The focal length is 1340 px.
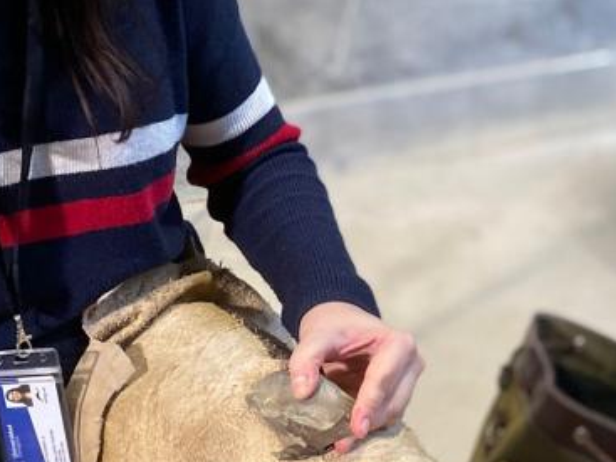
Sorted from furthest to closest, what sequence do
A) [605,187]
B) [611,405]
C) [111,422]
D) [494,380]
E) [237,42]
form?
[605,187] > [494,380] > [611,405] > [237,42] > [111,422]

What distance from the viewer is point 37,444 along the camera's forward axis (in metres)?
1.08

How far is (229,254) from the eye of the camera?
1.31 meters

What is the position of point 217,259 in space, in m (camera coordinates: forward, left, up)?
(1.27, 0.09, -0.03)

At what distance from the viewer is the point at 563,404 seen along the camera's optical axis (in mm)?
1696

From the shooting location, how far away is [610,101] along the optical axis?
351 cm

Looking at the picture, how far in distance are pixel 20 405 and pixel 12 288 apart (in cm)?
10

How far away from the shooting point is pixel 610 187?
3.16 meters

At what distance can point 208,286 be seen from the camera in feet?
3.82

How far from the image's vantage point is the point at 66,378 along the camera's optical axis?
3.77 ft

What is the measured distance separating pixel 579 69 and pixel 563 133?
0.54ft

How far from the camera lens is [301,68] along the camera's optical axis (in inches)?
127

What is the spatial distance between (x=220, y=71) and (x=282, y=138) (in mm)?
99

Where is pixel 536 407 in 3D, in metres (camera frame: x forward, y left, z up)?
(1.72, -0.28, -0.22)

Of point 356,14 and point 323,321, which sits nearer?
point 323,321

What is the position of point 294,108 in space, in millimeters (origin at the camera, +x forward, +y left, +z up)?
(3229, 33, 293)

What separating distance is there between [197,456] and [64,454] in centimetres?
15

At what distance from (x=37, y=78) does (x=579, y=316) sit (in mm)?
1738

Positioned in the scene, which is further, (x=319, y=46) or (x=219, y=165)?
(x=319, y=46)

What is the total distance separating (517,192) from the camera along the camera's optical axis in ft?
10.4

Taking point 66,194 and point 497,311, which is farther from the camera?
point 497,311

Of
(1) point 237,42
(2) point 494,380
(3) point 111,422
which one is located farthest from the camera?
(2) point 494,380

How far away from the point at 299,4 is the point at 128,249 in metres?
2.08
